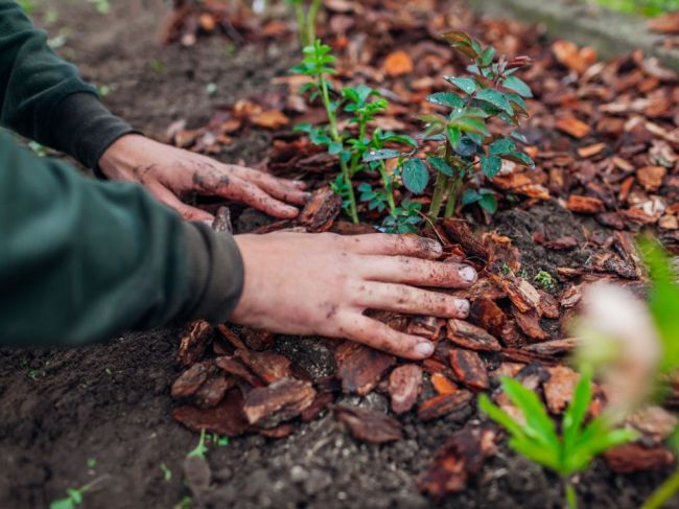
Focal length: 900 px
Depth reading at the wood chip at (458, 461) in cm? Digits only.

57

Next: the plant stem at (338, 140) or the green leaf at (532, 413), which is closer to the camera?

green leaf

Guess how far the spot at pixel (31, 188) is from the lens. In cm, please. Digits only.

52

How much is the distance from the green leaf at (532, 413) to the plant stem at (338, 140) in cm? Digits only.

29

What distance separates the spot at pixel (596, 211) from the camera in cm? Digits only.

79

